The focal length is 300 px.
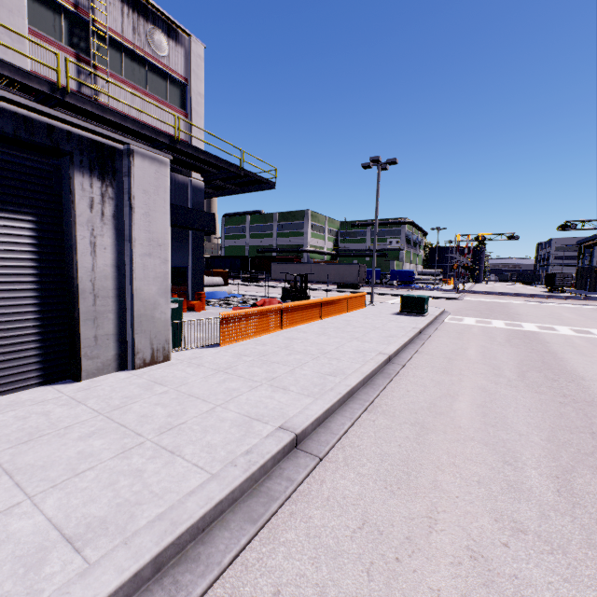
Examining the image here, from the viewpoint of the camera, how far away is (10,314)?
17.2 feet

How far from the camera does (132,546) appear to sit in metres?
2.48

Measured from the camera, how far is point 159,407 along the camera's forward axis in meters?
5.00

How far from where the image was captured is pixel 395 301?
27719 mm

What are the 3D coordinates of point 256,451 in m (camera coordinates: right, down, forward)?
(-0.53, 1.96, 3.81)

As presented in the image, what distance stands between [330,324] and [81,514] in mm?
11159

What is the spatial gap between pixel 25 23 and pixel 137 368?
1344cm

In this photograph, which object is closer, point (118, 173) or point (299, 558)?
point (299, 558)

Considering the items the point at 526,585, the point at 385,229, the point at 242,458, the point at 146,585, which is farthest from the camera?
the point at 385,229

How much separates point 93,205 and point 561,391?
433 inches

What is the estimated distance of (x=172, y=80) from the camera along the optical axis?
52.1 feet

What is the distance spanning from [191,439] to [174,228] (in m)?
14.8

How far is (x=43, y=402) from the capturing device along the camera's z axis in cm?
504

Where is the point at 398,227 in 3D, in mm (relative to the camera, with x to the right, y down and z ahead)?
(22844, -16256, 68000)

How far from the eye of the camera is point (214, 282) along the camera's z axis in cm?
2417

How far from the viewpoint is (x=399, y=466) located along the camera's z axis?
406 cm

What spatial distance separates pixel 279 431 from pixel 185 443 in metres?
1.28

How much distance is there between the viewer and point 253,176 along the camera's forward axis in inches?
671

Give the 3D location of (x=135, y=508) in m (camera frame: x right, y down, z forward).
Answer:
(-1.58, 2.04, 2.89)

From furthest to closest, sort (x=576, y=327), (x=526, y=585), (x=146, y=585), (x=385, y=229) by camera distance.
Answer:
(x=385, y=229) → (x=576, y=327) → (x=526, y=585) → (x=146, y=585)

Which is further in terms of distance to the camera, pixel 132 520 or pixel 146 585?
pixel 132 520

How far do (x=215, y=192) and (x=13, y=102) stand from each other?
17.1 m

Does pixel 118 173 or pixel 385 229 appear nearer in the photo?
pixel 118 173
